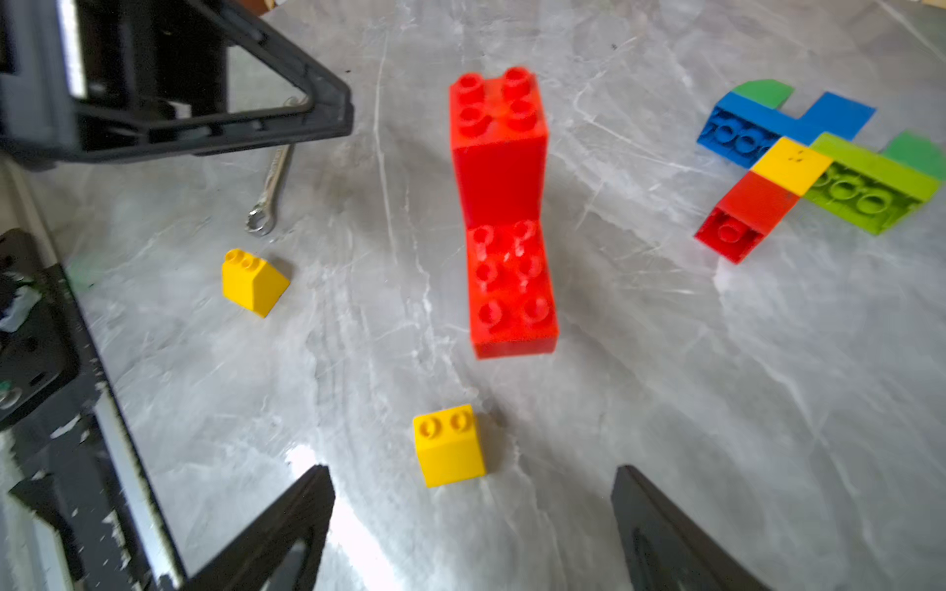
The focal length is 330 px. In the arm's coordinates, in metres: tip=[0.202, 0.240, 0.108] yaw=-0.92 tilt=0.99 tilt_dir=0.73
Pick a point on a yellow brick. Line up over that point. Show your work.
Yellow brick: pixel (448, 449)
Spot straight below the gripper: (494, 491)
Offset right in the image: about -0.021 m
Offset up in the image: about 0.016 m
Image right, in the arm's axes = (cos(yaw), sin(yaw)) = (cos(-0.92), sin(-0.92)) = (0.606, -0.796)
Image up, in the arm's axes = (-sin(yaw), cos(yaw)) = (0.796, 0.606)
Move = offset right * image right + offset up * image up = -0.021 * (0.606, -0.796) + 0.016 * (0.796, 0.606) = (0.000, 0.026) m
Goal = tip + move = (0.202, 0.240) + (0.000, 0.026) = (0.202, 0.266) m
Distance to move = sqrt(0.000^2 + 0.026^2) = 0.026 m
Already lined up (within 0.02 m)? 0.026 >= 0.02, so no
